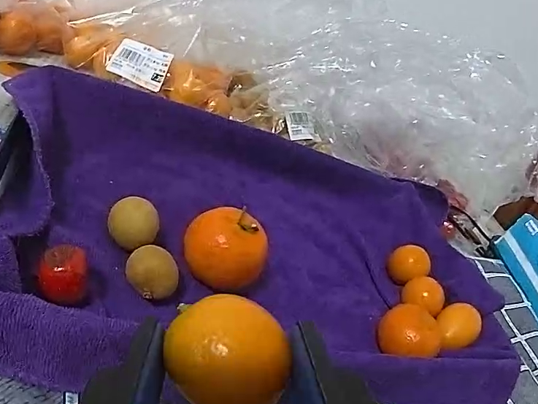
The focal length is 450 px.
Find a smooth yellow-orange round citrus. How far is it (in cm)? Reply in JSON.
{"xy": [227, 356], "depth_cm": 10.4}
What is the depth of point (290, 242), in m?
0.298
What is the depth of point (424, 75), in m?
0.368
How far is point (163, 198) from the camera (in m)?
0.275
